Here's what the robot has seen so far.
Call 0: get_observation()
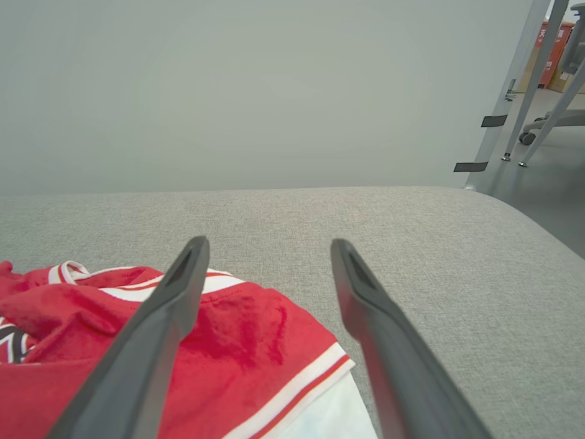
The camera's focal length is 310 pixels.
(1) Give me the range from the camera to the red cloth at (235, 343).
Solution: 17.7 centimeters.
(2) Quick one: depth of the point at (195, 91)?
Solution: 51.7 centimeters.
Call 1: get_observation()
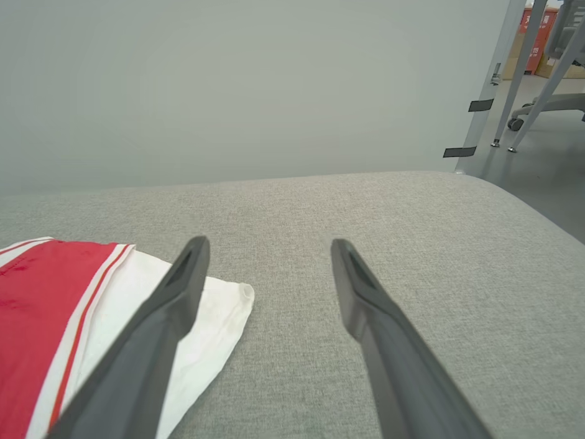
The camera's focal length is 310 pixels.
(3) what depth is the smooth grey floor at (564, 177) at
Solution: 123.1 centimeters.
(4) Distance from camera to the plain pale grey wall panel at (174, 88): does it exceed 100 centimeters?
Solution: No.
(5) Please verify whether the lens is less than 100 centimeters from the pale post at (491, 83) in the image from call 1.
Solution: Yes.
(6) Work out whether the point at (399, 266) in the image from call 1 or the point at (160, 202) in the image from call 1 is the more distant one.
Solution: The point at (160, 202) in the image from call 1.
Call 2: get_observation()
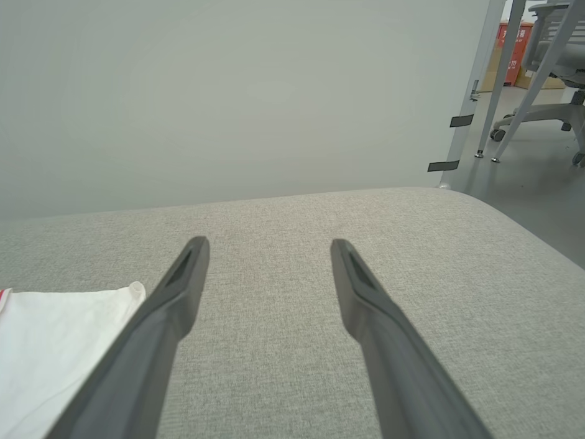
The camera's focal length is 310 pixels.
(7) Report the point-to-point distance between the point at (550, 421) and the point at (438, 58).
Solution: 55.4 centimeters.
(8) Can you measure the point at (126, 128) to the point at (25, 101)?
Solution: 17.3 centimeters.
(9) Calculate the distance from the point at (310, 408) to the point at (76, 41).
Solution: 59.0 centimeters.
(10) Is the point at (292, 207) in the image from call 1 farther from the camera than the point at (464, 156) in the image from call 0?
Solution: No.
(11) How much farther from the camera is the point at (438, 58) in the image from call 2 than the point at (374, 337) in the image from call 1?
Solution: 47.7 centimeters.
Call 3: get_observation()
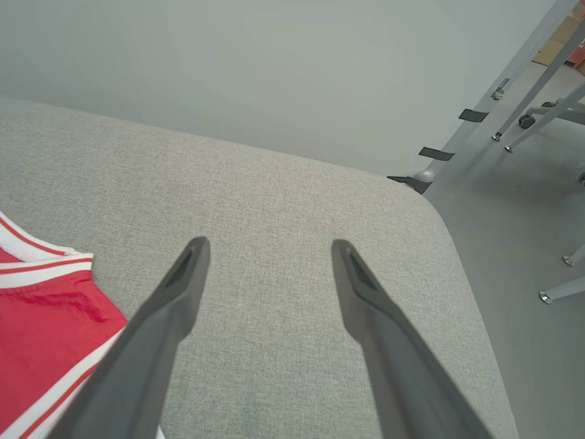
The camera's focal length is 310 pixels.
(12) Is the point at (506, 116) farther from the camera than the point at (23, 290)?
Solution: Yes.
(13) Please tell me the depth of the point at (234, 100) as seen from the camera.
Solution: 56.0 centimeters.
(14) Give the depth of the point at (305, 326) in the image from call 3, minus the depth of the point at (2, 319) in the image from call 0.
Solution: 11.1 centimeters.
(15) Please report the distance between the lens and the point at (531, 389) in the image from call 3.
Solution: 72.2 centimeters.
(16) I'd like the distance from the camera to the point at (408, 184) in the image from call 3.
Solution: 70.9 centimeters.
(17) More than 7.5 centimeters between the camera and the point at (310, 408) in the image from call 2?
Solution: Yes.
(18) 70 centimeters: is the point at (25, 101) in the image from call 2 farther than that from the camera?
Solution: No.
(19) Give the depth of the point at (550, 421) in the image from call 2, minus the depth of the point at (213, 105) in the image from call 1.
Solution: -36.5 centimeters.
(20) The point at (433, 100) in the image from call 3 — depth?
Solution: 55.1 centimeters.
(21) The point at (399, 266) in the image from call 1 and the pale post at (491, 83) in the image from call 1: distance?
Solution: 51.9 centimeters.
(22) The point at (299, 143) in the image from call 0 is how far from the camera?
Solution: 58.9 centimeters.
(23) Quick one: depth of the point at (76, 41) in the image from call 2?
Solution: 43.9 centimeters.
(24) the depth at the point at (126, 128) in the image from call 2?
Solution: 52.5 centimeters.
